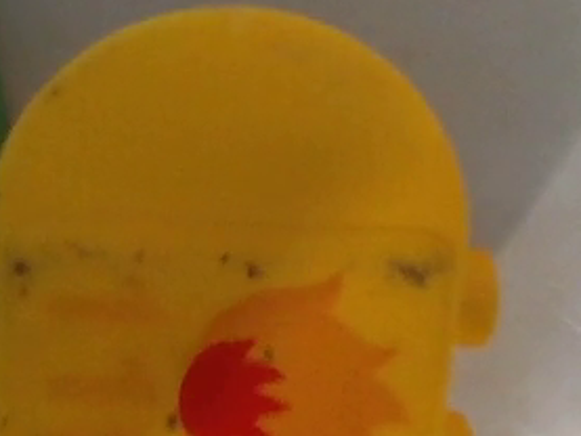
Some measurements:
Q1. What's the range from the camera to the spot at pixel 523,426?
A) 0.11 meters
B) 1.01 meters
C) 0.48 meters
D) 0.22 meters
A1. A

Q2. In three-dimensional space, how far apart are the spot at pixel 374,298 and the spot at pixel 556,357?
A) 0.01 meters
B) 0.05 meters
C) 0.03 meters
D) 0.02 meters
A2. B

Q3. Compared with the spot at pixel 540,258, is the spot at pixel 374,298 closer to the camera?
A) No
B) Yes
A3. B

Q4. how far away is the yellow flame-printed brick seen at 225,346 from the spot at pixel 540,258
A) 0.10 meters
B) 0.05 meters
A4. B

